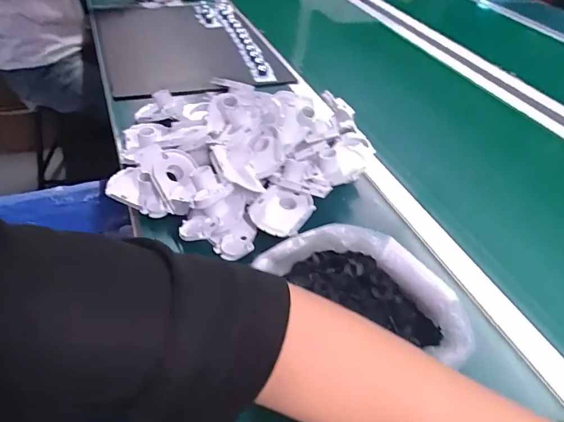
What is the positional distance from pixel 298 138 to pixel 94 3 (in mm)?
817

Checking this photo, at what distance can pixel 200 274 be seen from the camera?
0.757ft

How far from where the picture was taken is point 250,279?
0.782 ft

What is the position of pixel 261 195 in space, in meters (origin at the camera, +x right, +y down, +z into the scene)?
(-0.026, -0.020, 0.525)

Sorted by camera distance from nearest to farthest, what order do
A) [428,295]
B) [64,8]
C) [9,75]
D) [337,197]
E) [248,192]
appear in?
[428,295] → [248,192] → [337,197] → [64,8] → [9,75]

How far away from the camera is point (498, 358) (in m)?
0.450

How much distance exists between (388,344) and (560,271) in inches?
63.74

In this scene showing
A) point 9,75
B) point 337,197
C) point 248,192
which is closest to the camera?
point 248,192

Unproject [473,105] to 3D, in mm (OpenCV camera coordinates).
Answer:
(674, -373, 1450)

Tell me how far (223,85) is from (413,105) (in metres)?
1.050

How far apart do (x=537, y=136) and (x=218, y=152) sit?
131.5cm

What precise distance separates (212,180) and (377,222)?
0.241 m

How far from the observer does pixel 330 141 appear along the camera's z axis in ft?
2.101

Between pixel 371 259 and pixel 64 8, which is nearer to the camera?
pixel 371 259

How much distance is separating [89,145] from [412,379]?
62.12 inches

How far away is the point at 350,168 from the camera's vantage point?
57.6cm

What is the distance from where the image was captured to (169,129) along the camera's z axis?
25.70 inches

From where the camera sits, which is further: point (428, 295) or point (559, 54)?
point (559, 54)

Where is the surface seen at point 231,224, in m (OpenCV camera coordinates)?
(-0.061, 0.017, 0.494)

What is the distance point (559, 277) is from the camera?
1.504m

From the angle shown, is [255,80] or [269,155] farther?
[255,80]

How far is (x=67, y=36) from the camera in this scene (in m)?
1.091

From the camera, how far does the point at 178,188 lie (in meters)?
0.520
